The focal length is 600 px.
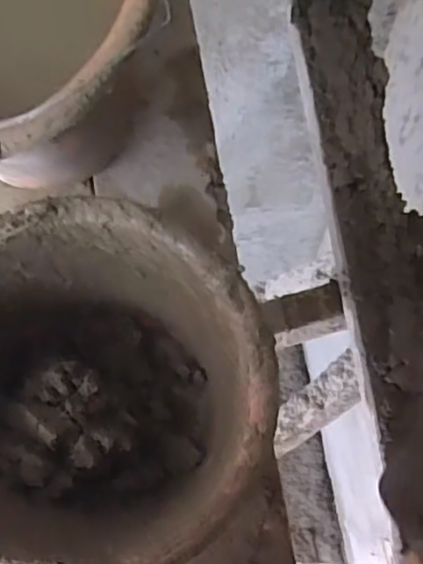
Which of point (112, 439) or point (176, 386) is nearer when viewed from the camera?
point (112, 439)

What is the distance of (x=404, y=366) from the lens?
524mm

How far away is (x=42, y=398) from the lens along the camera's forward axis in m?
0.44

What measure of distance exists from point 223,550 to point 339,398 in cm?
25.3

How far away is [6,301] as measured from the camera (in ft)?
1.47

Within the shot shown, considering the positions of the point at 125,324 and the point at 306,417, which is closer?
the point at 125,324

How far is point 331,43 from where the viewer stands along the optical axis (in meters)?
0.63

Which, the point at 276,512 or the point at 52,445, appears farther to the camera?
the point at 276,512

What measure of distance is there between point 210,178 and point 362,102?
0.15m

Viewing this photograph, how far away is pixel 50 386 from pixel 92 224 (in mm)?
128

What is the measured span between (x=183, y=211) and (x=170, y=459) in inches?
8.93

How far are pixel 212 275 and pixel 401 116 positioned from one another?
0.68 m

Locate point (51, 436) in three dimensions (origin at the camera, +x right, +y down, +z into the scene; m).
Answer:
(-0.117, 0.112, 0.415)

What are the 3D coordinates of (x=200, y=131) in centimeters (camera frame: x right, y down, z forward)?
(-1.3, -12.9, 60.8)

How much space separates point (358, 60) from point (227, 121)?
44.6 centimetres

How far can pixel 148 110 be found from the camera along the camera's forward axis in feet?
2.00

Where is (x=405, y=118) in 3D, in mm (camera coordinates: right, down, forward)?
(271, -214, 953)

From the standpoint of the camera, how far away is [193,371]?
0.51 m

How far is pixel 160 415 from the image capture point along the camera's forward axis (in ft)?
1.60

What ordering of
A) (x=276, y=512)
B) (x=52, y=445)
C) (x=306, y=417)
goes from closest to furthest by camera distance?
1. (x=52, y=445)
2. (x=276, y=512)
3. (x=306, y=417)

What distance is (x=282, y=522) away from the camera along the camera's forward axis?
485 mm

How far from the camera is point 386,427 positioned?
517mm

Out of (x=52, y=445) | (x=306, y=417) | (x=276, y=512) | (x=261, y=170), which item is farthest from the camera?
(x=261, y=170)
